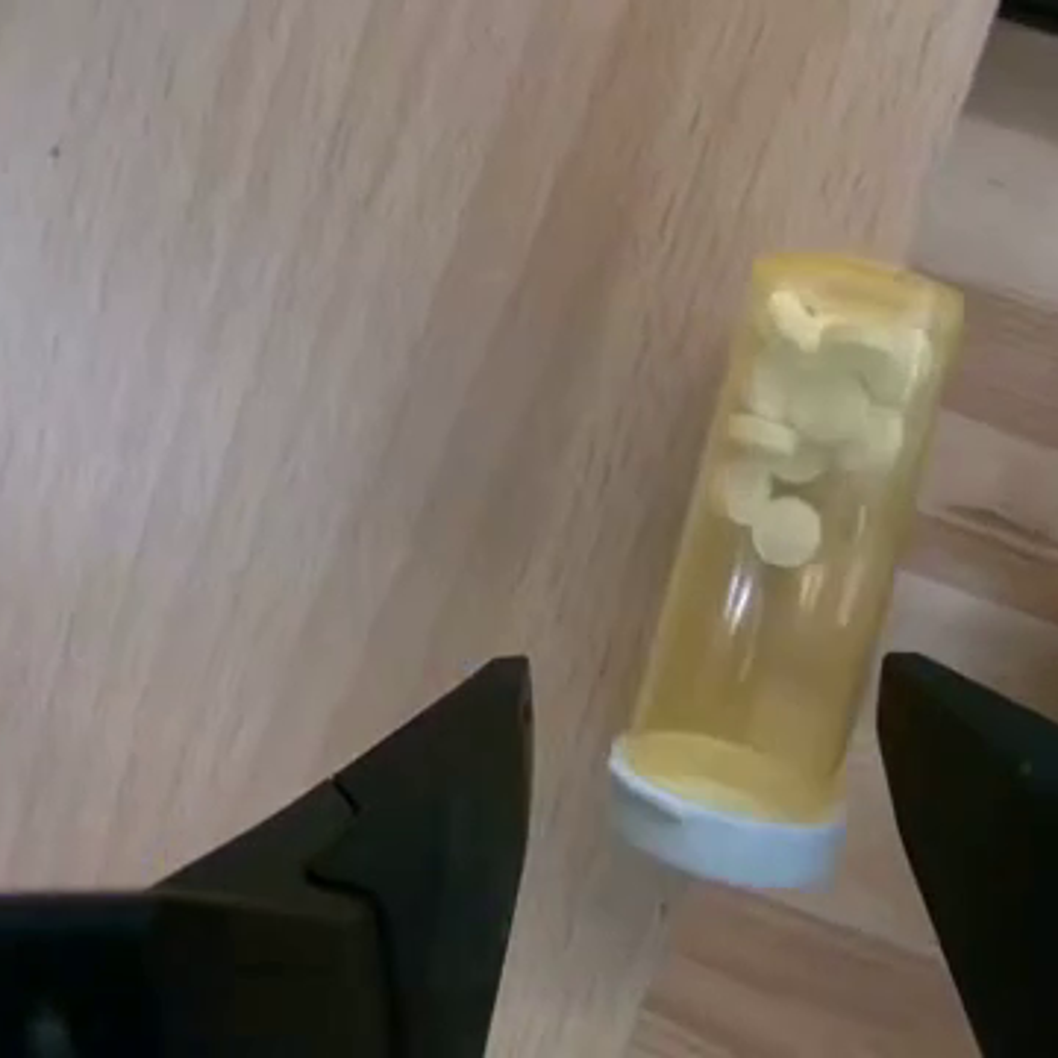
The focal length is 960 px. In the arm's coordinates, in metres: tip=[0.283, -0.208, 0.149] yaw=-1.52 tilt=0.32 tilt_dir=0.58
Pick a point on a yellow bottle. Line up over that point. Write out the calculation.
Yellow bottle: at (792, 559)
Where the gripper would land: (722, 690)
Gap right in the image ≈ 0.008 m
Gap up in the image ≈ 0.016 m
Image right, in the arm's axes = (cos(yaw), sin(yaw)) = (cos(-1.52), sin(-1.52)) = (0.051, -0.999)
Image up, in the arm's axes = (-sin(yaw), cos(yaw)) = (0.999, 0.051)
Move = gap right × image right + gap up × image up = 0.008 × (0.051, -0.999) + 0.016 × (0.999, 0.051) = (0.016, -0.007) m
Target = tip + move = (0.283, -0.208) + (0.016, -0.007) = (0.299, -0.215) m
Length of the move = √(0.016² + (-0.007)²) = 0.017 m
Lined up to begin with (within 0.02 m)? 0.017 < 0.02, so yes
